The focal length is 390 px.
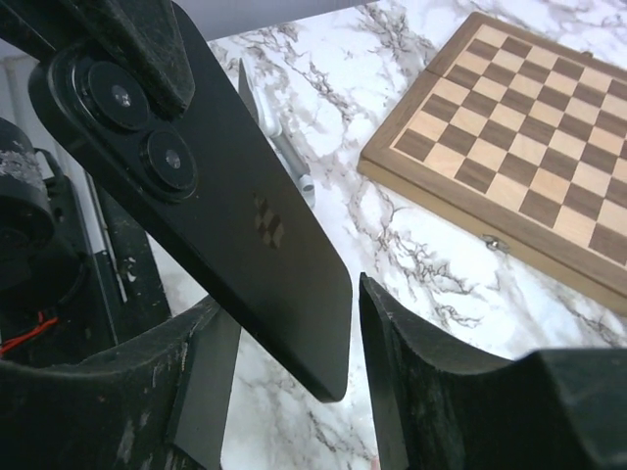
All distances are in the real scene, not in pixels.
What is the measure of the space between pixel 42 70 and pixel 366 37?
469 mm

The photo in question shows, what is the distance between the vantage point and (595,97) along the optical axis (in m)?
0.41

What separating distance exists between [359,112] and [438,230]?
0.16 m

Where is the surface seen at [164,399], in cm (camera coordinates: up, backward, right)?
(-3.1, -7.2, -2.9)

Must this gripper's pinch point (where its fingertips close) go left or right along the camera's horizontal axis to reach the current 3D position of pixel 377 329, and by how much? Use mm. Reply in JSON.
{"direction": "right", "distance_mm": 22}

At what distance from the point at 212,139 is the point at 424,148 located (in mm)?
281

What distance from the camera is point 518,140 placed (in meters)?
0.37

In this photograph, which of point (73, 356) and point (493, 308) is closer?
point (73, 356)

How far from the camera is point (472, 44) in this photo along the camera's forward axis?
1.444 ft

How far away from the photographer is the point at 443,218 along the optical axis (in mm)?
352

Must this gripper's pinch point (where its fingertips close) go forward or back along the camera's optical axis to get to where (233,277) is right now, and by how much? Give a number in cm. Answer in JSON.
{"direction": "back", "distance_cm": 4.1}

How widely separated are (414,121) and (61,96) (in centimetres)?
34.4

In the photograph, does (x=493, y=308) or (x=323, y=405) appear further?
(x=493, y=308)

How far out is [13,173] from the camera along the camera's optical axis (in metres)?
0.20

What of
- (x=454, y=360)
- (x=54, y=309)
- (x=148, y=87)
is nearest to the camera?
(x=454, y=360)

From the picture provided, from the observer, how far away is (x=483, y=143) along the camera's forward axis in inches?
14.38

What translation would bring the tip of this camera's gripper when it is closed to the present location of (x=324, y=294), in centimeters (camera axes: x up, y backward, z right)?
(-0.5, -1.4, 1.0)

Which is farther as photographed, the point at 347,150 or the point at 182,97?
the point at 347,150

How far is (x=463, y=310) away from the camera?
311mm

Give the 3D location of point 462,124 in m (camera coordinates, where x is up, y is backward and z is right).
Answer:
(0.110, -0.375, 0.144)

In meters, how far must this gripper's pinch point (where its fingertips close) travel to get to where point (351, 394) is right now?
0.16

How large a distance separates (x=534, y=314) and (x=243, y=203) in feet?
0.94

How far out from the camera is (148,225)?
3.57 inches

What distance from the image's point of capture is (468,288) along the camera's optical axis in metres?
0.32

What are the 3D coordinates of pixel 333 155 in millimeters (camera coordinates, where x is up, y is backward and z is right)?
(81, -381, 17)

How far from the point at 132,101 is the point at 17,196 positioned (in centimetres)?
15.6

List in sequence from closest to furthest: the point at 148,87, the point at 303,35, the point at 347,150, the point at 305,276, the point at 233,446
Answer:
the point at 148,87 < the point at 305,276 < the point at 233,446 < the point at 347,150 < the point at 303,35
